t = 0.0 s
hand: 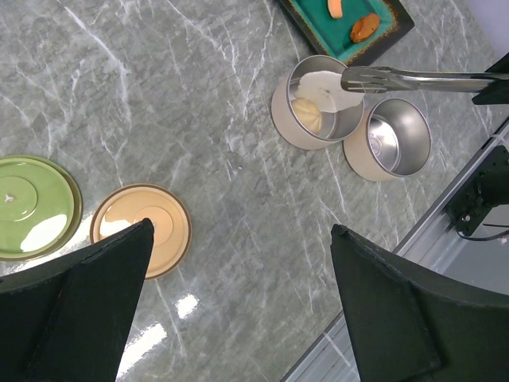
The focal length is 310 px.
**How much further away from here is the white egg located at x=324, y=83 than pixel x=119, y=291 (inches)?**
10.9

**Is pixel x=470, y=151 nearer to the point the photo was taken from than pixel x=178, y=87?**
no

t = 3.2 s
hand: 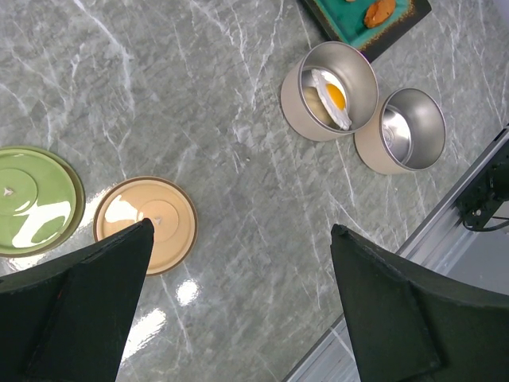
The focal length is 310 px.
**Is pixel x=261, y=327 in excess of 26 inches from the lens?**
no

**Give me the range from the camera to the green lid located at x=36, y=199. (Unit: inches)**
12.4

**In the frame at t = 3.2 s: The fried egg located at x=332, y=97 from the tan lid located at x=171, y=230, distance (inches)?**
10.1

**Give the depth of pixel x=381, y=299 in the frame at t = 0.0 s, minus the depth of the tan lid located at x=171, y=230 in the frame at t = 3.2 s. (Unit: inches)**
-10.5

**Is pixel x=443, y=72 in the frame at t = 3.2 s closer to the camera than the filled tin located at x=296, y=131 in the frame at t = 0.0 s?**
no

